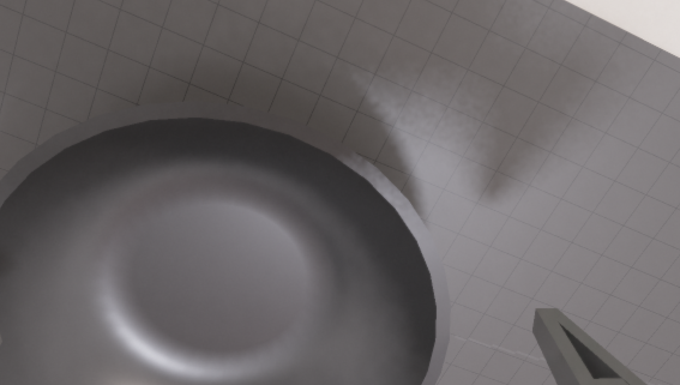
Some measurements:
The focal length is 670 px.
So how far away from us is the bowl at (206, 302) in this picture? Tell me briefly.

From the lens, the bowl at (206, 302) is about 16.2cm away.

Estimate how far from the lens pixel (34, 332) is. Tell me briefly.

Pixel (34, 332) has a depth from the camera of 15.0cm.

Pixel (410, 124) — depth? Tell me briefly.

The range from the camera to pixel (410, 124) is 15.0cm.

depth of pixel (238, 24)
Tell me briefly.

The camera sees pixel (238, 24) at a depth of 13.9cm.

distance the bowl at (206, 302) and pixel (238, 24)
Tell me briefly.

The distance of the bowl at (206, 302) from pixel (238, 24) is about 6.7cm.

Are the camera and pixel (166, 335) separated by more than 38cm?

No

